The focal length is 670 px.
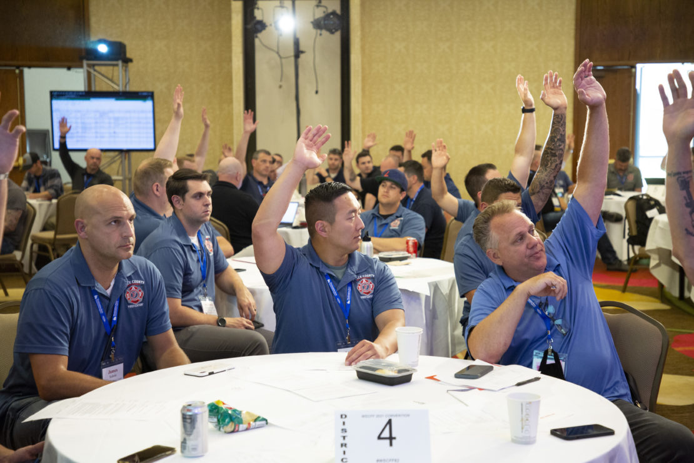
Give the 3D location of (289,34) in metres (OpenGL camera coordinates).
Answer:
(-0.90, 3.10, -10.61)

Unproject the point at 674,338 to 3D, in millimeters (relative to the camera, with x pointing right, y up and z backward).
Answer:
(2641, -863, -5426)

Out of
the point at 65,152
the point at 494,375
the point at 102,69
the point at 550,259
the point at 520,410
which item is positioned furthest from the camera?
the point at 102,69

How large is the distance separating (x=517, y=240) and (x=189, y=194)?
6.04ft

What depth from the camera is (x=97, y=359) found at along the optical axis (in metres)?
2.52

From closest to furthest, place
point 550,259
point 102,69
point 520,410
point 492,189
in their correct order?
1. point 520,410
2. point 550,259
3. point 492,189
4. point 102,69

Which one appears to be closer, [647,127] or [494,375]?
[494,375]

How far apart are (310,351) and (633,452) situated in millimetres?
1266

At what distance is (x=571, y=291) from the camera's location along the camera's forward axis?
2457 mm

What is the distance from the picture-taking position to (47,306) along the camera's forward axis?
7.72 ft

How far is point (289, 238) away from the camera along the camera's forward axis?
647 centimetres

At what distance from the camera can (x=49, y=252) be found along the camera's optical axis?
24.8 ft

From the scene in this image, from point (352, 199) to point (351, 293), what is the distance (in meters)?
0.38

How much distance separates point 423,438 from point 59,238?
6743 mm

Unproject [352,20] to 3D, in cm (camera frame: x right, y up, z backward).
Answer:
(8, 324, -1034)

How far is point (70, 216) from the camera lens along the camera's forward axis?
7.27m

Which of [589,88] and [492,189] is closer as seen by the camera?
[589,88]

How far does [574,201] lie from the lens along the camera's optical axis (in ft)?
8.70

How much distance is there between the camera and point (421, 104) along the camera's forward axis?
11.3 metres

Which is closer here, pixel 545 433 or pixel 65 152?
pixel 545 433

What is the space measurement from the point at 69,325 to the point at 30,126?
35.5 feet

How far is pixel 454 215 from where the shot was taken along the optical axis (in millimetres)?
4773

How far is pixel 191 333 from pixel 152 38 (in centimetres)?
895
